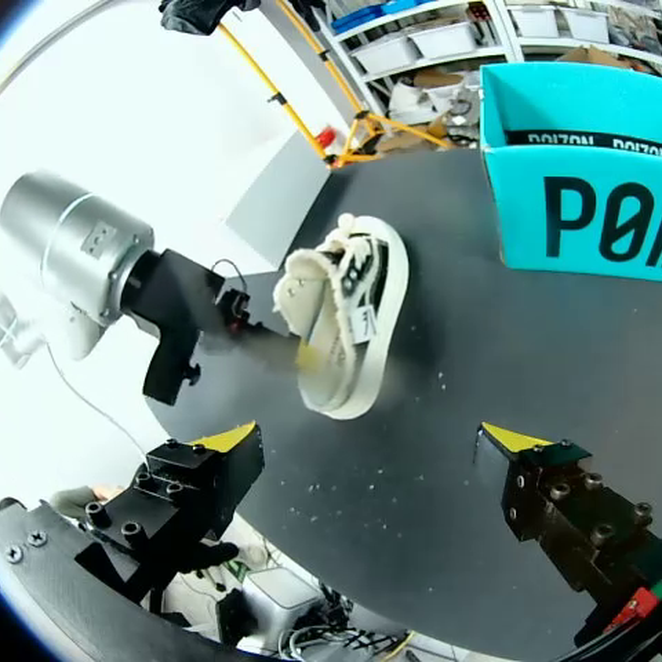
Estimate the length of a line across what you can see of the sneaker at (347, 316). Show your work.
Actual size ≈ 13.3 cm
Endpoints: (274, 297), (394, 328)
Apparent size = sqrt((394 - 274)^2 + (328 - 297)^2) = 124 px
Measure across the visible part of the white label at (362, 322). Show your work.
Actual size ≈ 3.7 cm
Endpoints: (360, 306), (366, 341)
Apparent size = sqrt((366 - 360)^2 + (341 - 306)^2) = 36 px
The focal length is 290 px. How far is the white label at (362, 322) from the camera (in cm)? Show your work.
Depth = focal length * actual size / apparent size = 290 * 3.7 / 36 = 29.8 cm
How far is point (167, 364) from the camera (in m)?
0.177
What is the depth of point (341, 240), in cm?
31.4
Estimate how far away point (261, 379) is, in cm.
39.8
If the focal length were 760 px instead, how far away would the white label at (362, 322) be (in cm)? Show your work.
Depth = focal length * actual size / apparent size = 760 * 3.7 / 36 = 78.1 cm
